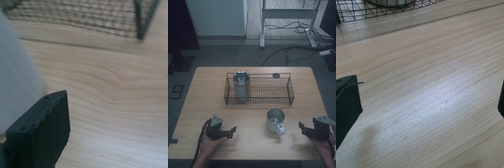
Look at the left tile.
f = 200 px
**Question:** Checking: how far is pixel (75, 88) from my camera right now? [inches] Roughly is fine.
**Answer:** 8 inches

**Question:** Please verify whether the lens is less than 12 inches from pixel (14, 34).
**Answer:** yes

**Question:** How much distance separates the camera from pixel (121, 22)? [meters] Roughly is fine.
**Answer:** 0.26 meters

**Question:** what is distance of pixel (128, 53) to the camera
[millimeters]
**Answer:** 221 millimeters

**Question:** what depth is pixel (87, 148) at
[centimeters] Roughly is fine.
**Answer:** 16 centimeters

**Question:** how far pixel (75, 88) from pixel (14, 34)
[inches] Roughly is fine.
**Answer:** 3 inches

